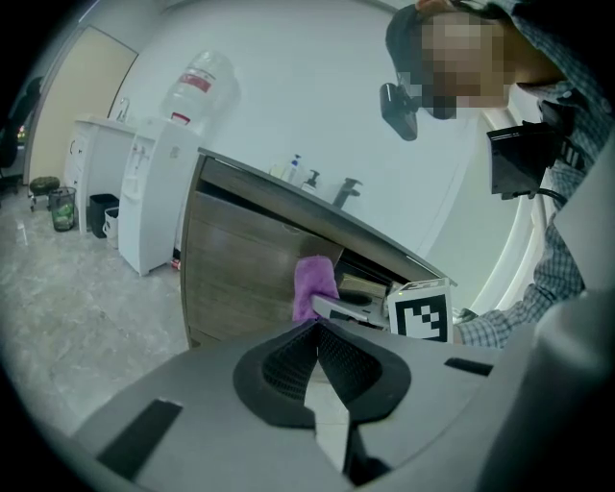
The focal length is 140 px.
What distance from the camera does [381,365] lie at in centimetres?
5.0

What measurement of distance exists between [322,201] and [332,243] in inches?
3.75

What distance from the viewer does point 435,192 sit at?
0.71 meters

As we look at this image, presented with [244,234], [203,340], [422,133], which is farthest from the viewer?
[422,133]

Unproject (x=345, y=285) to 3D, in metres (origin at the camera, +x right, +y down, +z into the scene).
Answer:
(0.073, 0.085, 0.302)

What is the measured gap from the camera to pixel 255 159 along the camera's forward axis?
0.67m

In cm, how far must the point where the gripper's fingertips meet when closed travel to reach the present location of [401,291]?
9.3

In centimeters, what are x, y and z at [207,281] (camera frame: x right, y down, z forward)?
(-28.0, 9.3, 33.5)

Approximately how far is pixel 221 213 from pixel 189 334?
496 mm

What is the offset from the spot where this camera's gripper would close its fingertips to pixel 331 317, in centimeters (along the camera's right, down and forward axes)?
(2.0, 5.1, 9.0)

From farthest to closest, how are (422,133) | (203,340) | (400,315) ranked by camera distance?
1. (422,133)
2. (203,340)
3. (400,315)

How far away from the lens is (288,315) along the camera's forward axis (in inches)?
14.70

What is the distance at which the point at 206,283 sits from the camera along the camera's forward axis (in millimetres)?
338

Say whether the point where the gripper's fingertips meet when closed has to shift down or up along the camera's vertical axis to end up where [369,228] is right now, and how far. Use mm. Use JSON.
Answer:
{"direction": "up", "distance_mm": 93}

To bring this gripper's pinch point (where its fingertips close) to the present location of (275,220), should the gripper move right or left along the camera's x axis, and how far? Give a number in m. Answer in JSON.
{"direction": "left", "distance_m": 0.085}

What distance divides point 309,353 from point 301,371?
15 mm

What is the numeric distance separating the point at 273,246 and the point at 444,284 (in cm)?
30.1

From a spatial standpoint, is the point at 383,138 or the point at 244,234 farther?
the point at 383,138

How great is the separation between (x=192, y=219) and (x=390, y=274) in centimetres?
51.1

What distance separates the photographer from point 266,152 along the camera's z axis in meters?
0.66

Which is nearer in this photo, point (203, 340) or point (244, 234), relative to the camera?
point (244, 234)

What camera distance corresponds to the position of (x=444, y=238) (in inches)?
36.66

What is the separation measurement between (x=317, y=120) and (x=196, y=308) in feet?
3.19

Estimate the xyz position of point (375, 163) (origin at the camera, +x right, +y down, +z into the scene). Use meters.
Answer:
(0.340, -0.444, 0.679)

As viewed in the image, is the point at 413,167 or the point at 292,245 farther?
the point at 413,167

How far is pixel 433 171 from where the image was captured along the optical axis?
0.68 meters

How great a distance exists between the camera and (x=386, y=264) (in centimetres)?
33.0
